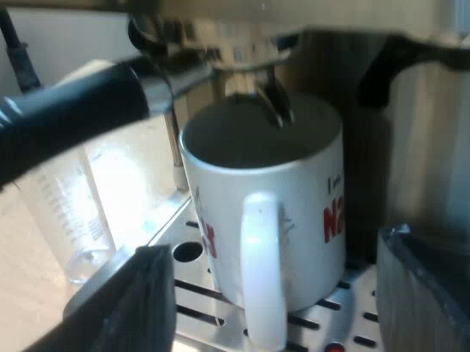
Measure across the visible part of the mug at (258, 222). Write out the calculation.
Physical size ≈ 7.4 cm
Opposite edges: (201, 225), (343, 219)
Apparent size = √((343 − 201)² + (225 − 219)²) = 142 px
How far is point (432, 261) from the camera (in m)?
0.101
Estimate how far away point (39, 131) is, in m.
0.191
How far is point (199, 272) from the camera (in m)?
0.310
